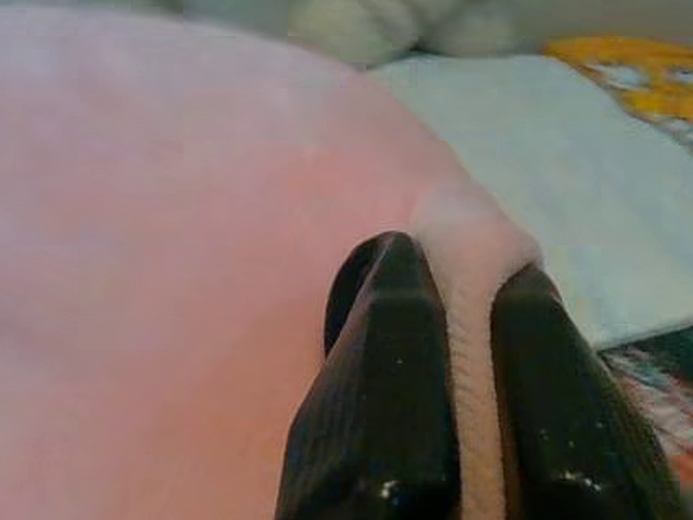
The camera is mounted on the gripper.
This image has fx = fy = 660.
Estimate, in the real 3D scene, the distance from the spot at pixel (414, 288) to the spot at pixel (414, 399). 0.7 inches.
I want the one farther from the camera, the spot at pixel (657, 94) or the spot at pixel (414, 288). The spot at pixel (657, 94).
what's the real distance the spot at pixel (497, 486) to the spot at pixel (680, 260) 24.7 inches.
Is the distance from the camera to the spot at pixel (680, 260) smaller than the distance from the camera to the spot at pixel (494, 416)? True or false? False.
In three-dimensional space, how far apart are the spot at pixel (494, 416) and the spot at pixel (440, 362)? 0.3 inches.
